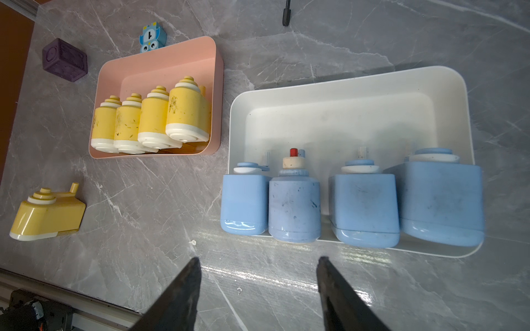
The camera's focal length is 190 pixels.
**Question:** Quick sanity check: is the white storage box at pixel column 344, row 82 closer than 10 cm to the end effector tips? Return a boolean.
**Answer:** false

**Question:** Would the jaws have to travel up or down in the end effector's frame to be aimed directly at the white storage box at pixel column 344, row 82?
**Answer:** You'd move up.

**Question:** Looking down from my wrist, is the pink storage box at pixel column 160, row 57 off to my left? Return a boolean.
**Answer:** true

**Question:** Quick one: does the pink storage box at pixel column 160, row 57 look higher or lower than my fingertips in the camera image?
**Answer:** In the camera image, the pink storage box at pixel column 160, row 57 appears higher than the fingertips.

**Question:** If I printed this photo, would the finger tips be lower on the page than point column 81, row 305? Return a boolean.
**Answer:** False.

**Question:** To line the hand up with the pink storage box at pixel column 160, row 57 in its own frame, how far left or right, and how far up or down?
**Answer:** Move 19.2 cm to the left and 9.5 cm up.

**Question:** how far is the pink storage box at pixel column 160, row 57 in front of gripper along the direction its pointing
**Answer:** 33.5 cm ahead.

